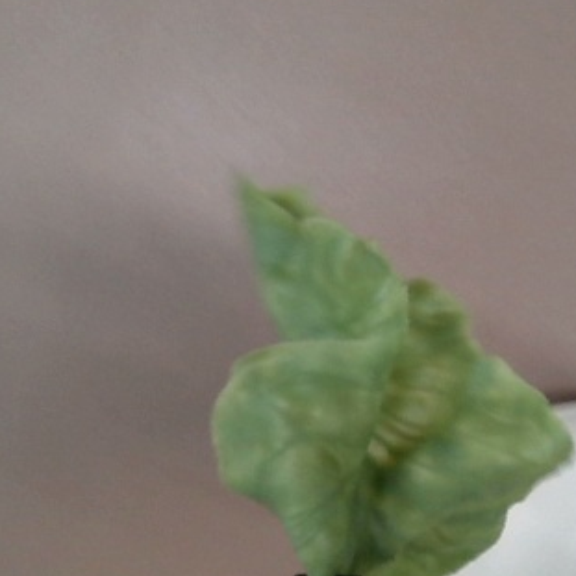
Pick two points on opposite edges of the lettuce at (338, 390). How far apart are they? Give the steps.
Actual span ≈ 6.6 cm
Endpoints: (233, 488), (445, 292)
Apparent span = √((445 − 233)² + (488 − 292)²) = 289 px
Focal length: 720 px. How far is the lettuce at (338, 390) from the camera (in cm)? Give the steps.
Depth = focal length × actual span ÷ apparent span = 720 × 6.6 ÷ 289 = 16.4 cm
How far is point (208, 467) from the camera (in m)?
0.377
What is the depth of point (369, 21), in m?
0.340
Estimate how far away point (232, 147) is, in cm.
35.9
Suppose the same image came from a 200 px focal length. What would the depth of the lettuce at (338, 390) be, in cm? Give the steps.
Depth = focal length × actual span ÷ apparent span = 200 × 6.6 ÷ 289 = 4.6 cm
